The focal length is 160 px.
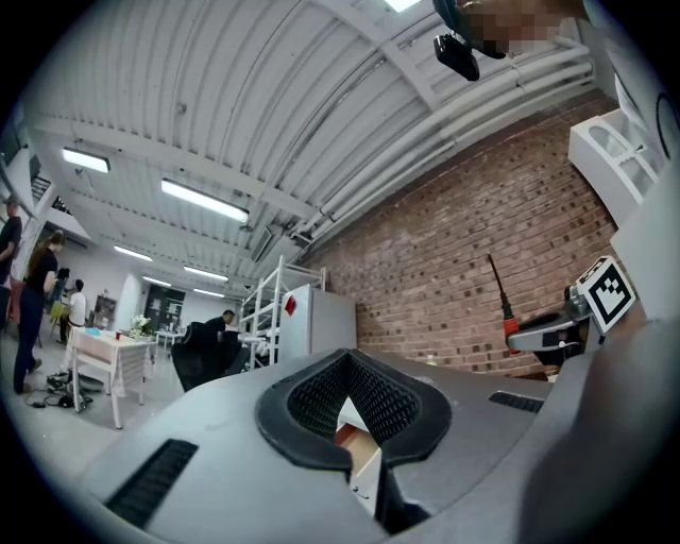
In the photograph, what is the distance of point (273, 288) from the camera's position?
7.885ft

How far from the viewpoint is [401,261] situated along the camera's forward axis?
1.330m

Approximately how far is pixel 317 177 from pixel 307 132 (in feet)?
1.848

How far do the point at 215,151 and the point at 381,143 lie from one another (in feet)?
6.046

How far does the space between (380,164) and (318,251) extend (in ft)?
5.143

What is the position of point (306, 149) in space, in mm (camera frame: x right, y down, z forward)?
(-404, -1297, 1445)

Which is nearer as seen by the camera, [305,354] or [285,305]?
[305,354]

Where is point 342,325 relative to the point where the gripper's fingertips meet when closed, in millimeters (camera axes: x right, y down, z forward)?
(-24, 416, 1221)

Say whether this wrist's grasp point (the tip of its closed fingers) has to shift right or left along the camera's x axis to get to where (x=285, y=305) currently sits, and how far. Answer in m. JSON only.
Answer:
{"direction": "left", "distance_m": 0.558}

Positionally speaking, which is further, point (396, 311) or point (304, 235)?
point (304, 235)

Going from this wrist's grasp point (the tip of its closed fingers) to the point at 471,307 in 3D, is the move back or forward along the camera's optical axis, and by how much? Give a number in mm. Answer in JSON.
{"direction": "forward", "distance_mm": 730}

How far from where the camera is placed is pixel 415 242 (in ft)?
4.139

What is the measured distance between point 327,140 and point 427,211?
47.80 inches

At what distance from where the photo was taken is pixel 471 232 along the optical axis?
0.933 m

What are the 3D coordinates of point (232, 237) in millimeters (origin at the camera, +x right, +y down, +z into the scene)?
(-2209, -660, 2750)

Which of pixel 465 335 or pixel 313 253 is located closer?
pixel 465 335

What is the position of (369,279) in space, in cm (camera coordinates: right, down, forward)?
(24.2, 8.9, 155.5)

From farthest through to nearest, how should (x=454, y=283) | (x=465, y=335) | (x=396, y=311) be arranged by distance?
(x=396, y=311), (x=454, y=283), (x=465, y=335)

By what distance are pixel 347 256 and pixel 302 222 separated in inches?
35.05

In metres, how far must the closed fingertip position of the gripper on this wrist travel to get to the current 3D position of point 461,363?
1.113

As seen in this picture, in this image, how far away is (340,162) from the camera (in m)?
1.602

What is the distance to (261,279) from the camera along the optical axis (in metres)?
2.343

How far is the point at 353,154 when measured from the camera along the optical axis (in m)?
1.518

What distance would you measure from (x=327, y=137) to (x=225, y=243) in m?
2.889

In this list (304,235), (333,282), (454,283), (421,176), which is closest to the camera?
(454,283)

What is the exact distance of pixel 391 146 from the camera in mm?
1112

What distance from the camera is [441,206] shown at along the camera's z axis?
1144 millimetres
